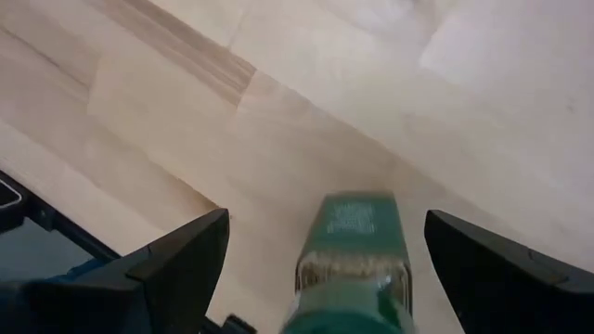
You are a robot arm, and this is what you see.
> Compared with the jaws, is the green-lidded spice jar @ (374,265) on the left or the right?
Right.
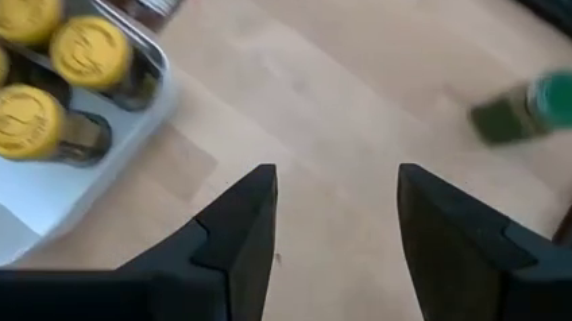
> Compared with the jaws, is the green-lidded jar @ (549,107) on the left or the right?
Right.
